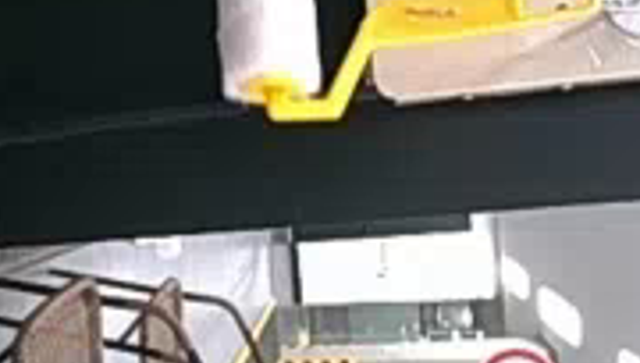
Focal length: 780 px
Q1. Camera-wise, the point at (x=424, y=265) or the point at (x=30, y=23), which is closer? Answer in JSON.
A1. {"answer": "point at (x=30, y=23)"}

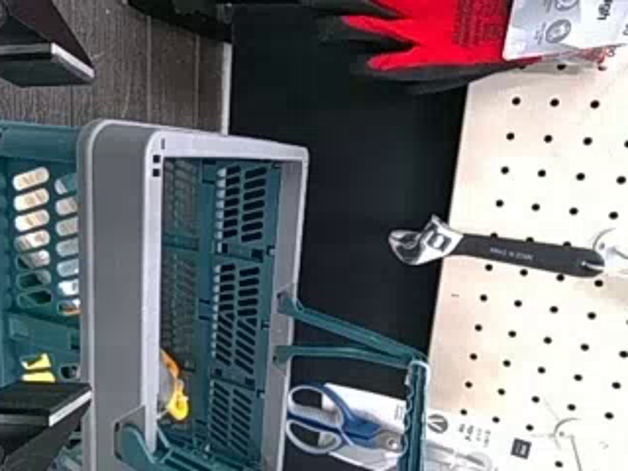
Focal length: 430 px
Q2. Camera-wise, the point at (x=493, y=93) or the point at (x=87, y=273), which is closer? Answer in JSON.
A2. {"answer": "point at (x=87, y=273)"}

